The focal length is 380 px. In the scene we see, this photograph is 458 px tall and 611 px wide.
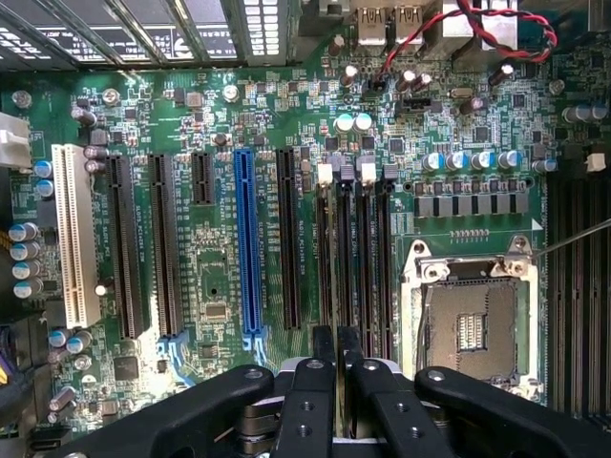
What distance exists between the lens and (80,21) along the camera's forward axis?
14.2 centimetres

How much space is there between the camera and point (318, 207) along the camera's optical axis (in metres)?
0.192

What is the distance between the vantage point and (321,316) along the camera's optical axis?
196mm

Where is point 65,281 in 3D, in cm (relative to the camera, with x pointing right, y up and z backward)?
(-11.1, -2.3, -17.3)

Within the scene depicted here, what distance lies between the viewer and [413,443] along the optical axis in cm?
7.2

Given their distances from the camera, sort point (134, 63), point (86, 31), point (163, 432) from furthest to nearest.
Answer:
1. point (134, 63)
2. point (86, 31)
3. point (163, 432)

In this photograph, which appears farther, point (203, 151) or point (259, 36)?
point (203, 151)

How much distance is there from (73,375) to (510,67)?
271mm

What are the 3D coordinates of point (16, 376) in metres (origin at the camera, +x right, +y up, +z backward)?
(-0.112, -0.056, -0.145)

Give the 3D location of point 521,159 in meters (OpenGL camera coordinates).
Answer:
(0.116, 0.040, -0.200)

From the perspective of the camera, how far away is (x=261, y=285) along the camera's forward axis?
19.3 cm

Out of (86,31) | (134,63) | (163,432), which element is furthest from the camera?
(134,63)

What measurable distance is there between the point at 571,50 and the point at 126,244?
250 millimetres

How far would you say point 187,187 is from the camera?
0.190m

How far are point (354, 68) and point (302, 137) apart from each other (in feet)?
0.136

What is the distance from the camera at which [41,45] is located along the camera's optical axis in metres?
0.158

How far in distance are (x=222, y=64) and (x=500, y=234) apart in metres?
0.171

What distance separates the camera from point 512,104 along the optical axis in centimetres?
19.8

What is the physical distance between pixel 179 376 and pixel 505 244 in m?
0.181

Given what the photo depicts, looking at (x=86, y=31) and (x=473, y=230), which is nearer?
(x=86, y=31)

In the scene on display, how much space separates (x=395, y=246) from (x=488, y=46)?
0.333 ft

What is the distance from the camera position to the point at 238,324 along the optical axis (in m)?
0.196
